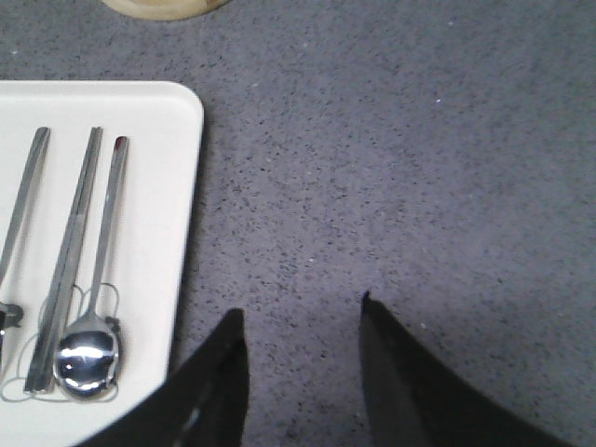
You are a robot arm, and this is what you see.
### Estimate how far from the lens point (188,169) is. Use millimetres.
Depth: 333 millimetres.

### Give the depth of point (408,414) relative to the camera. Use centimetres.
The camera is 7.1 centimetres from point (408,414).

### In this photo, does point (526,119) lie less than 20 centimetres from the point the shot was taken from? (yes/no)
no

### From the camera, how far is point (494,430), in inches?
Around 2.5 inches.

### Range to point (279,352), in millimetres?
Looks like 275 millimetres.

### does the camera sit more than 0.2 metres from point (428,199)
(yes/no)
yes

